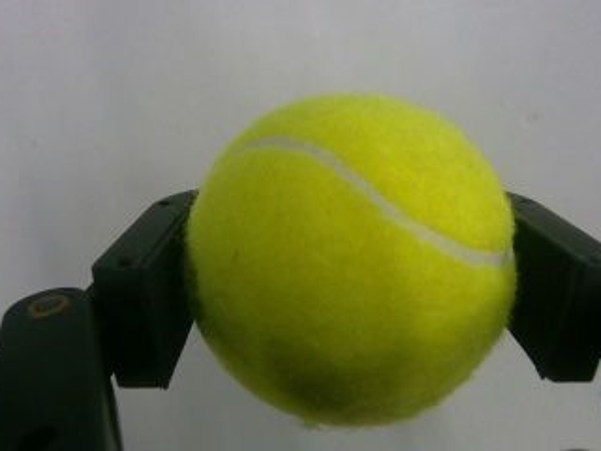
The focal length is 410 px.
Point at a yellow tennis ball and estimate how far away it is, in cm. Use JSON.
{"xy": [352, 220], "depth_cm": 6.5}
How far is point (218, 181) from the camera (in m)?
0.08
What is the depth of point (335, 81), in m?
0.15
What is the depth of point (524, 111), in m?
0.15
